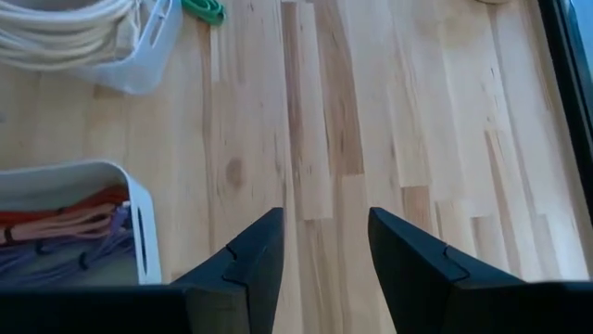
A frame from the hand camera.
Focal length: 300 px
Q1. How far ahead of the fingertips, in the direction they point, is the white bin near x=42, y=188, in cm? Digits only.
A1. 15.1

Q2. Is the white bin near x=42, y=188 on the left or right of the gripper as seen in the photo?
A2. left

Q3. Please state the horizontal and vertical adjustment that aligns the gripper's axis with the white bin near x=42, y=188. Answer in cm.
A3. left by 24.8 and down by 5.7

